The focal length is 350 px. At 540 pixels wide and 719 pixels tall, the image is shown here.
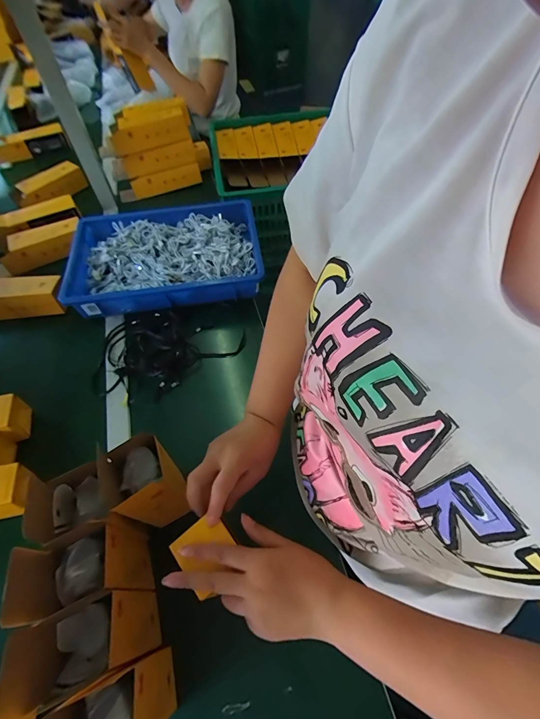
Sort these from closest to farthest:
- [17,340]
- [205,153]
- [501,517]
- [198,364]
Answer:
[501,517]
[198,364]
[17,340]
[205,153]

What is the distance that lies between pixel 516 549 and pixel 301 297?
32.6 centimetres

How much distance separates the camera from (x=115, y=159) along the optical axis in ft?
3.196

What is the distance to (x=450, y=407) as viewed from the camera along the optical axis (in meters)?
0.172

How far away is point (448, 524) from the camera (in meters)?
0.171

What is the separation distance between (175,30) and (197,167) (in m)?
0.687

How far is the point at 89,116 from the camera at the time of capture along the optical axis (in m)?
1.475

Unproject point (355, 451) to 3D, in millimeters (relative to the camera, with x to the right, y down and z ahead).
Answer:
(61, 66, 246)

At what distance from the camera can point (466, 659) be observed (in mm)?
259

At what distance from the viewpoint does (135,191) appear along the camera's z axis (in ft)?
3.369

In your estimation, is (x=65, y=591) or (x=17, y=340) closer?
(x=65, y=591)

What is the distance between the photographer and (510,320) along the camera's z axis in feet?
0.535

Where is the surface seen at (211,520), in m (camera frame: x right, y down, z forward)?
(-0.063, 0.175, 0.375)

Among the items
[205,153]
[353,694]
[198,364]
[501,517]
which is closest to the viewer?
[501,517]

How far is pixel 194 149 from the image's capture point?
1.038 meters

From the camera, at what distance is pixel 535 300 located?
0.544ft

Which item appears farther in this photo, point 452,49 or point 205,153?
point 205,153

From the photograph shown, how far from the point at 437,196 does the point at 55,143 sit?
59.46 inches

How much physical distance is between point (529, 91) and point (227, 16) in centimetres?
149.3

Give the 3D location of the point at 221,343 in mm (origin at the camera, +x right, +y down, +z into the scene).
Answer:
(-106, -35, 759)

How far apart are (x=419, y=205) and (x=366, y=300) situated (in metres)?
0.055

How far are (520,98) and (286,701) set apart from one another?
62.5 cm
